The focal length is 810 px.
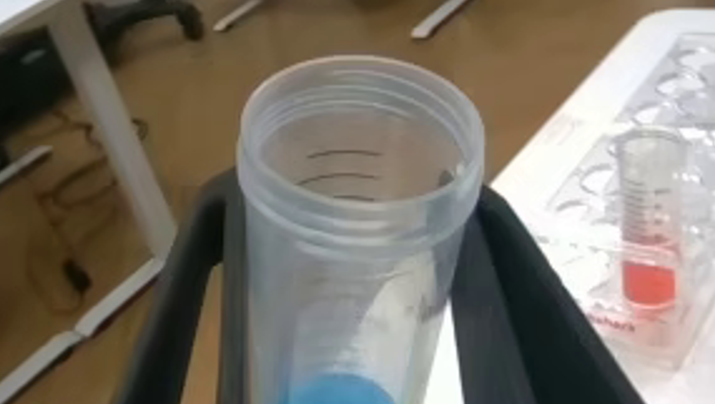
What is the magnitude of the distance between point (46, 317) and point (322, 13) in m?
1.696

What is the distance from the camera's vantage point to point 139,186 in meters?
1.786

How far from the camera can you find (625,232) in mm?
415

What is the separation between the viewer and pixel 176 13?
10.218 ft

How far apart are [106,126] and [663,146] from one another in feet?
4.854

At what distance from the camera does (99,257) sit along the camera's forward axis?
79.73 inches

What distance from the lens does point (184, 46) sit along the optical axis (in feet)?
10.461

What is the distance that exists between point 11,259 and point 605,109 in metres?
1.863

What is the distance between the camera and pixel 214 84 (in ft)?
9.158

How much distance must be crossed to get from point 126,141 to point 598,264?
1.433 meters

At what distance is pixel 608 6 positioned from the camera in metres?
2.551

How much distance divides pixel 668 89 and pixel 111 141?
1.390m

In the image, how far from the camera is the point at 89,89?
1.657 metres

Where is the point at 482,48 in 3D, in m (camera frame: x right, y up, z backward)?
(0.369, 0.457, -2.499)

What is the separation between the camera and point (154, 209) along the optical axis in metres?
1.832

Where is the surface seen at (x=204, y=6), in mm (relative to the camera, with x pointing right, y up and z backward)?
(-673, 852, -3519)

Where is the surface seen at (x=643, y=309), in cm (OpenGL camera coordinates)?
(14.6, -5.6, -43.1)
